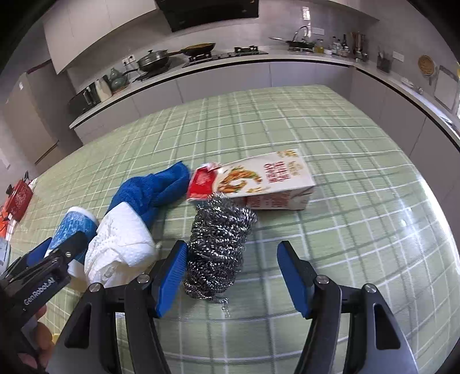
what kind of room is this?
A kitchen
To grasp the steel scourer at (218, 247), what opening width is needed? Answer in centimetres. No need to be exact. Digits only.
4
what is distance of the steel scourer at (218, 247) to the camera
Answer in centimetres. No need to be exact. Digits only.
11
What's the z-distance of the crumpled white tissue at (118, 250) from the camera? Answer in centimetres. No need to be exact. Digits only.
9
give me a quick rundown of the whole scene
Black gripper fingers reach over a table with a green checked cloth, close to a crumpled, shiny dark item. A red and white box, some blue fabric, a crumpled white item and a blue-and-white object are grouped nearby. Behind them are grey cabinets and a counter with pans and a stove.
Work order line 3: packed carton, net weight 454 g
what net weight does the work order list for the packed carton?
454 g
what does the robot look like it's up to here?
Probably picking up or clearing items
